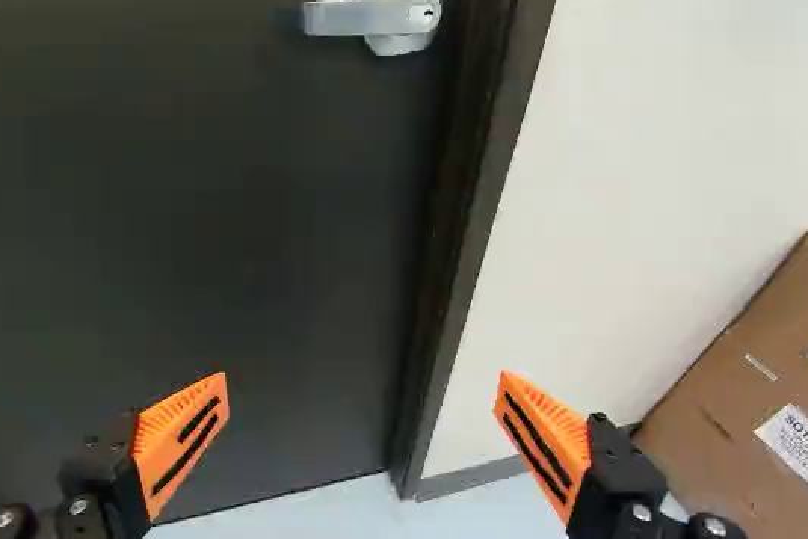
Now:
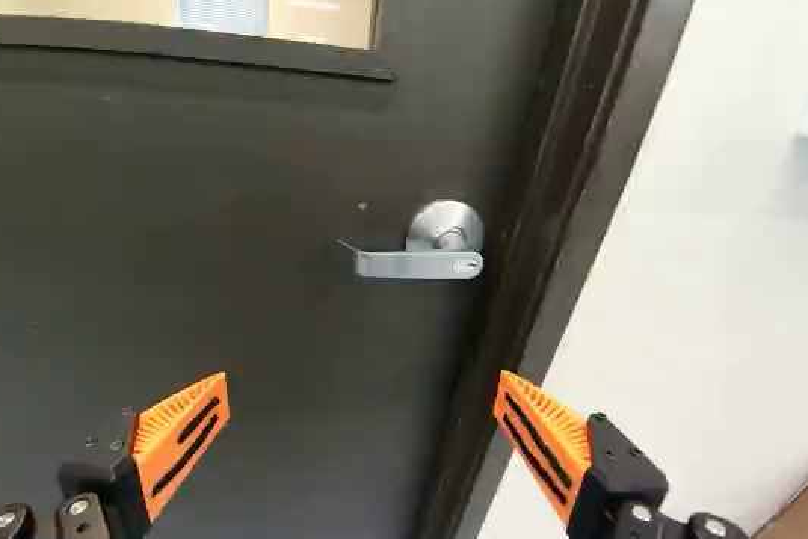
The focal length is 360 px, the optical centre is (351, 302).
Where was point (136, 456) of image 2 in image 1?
on the gripper
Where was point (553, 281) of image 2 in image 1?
[516, 25]
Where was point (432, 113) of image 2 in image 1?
out of view
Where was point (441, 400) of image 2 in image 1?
[414, 217]
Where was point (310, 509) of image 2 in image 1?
[301, 347]
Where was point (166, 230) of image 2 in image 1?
[90, 7]
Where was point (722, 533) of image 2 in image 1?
on the gripper
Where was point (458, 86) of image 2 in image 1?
out of view
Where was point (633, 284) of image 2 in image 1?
[598, 37]
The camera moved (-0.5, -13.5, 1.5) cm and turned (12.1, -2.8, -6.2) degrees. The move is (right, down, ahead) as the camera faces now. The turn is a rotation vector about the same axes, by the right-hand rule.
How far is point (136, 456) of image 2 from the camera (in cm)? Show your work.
In image 1: it moves with the camera, so can't triangulate
Estimated depth ≈ 12.1 cm
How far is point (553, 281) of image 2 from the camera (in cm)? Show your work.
In image 1: (516, 25)
Lens distortion: small
Without the rotation = (516, 25) rotated by (-12.1, 2.8, 6.2) degrees = (539, 143)
Parallax in y = 143 − 281 = -138 px
Pixels from centre = 143 − 302 = -159 px
Depth = (focal length × move down − pixels from centre × move ahead) / parallax = (360 × (-13.5) − (-159) × 1.5) / (-138) = (-4860 − (-238.5)) / (-138) = -4621.5 / (-138) = 33.5 cm
